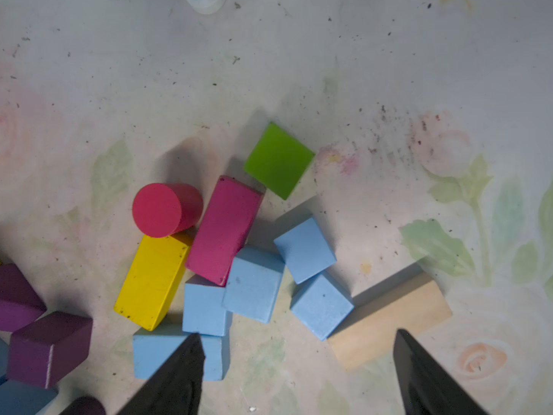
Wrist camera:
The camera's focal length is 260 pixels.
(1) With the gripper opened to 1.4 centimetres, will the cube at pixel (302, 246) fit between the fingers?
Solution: no
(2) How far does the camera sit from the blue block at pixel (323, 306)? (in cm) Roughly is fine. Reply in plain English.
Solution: Measured from the camera, the blue block at pixel (323, 306) is 16 centimetres away.
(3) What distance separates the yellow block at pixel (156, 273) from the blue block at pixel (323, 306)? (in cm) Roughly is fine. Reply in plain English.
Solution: In the real scene, the yellow block at pixel (156, 273) and the blue block at pixel (323, 306) are separated by 11 centimetres, point to point.
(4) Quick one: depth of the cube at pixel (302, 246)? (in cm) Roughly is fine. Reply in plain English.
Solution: The cube at pixel (302, 246) is at a depth of 16 centimetres.
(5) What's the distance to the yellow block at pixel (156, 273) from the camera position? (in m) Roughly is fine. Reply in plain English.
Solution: From where the picture was taken, the yellow block at pixel (156, 273) is about 0.16 metres away.
